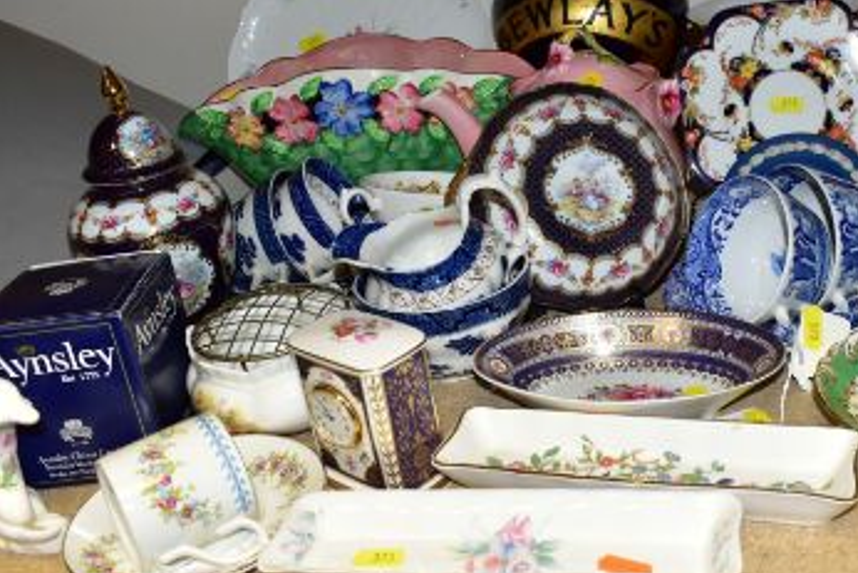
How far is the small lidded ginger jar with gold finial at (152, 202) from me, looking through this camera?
Roughly 109.1 cm from the viewpoint.
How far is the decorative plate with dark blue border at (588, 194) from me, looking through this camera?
Roughly 110.8 cm from the viewpoint.
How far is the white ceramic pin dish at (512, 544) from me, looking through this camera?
Roughly 91.7 cm from the viewpoint.
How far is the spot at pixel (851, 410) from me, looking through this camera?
Roughly 98.8 cm from the viewpoint.
